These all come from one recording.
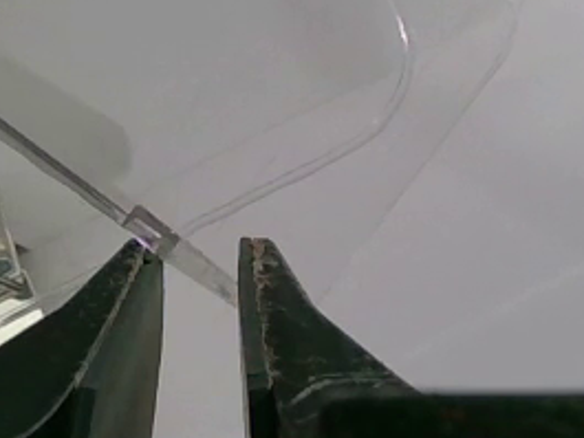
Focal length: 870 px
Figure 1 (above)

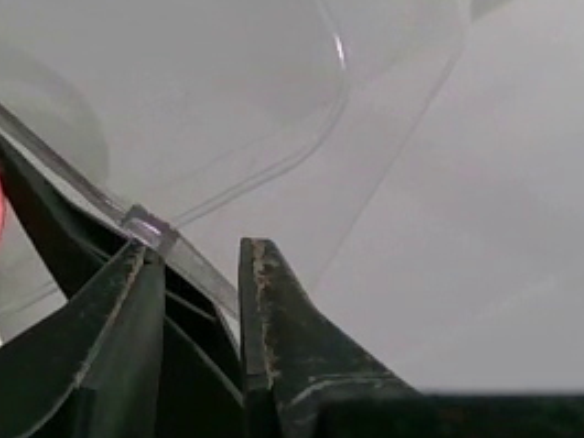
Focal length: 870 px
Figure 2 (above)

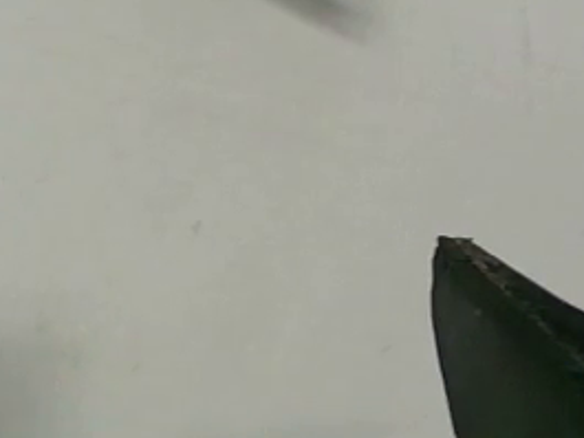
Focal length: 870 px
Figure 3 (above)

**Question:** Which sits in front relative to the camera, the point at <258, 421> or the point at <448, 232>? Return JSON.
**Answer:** {"estimate": "point at <258, 421>"}

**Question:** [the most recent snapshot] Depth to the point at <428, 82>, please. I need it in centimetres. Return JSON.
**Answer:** {"estimate_cm": 42.3}

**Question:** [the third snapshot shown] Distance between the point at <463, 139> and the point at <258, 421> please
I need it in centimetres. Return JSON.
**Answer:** {"estimate_cm": 19.0}

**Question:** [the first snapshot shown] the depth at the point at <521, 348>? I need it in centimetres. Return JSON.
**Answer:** {"estimate_cm": 72.6}

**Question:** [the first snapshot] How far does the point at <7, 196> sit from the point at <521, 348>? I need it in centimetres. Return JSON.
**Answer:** {"estimate_cm": 43.2}

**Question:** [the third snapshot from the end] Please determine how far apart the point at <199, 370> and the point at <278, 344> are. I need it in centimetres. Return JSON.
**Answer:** {"estimate_cm": 69.3}

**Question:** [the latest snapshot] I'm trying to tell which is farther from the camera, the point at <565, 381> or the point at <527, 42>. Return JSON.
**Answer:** {"estimate": "point at <527, 42>"}

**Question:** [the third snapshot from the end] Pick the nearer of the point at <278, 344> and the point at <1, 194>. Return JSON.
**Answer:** {"estimate": "point at <278, 344>"}

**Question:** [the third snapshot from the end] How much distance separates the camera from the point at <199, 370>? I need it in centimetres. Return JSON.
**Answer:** {"estimate_cm": 77.3}

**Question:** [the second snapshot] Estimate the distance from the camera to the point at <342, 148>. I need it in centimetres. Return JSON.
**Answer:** {"estimate_cm": 79.2}

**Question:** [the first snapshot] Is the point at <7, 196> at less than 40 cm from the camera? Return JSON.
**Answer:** {"estimate": false}

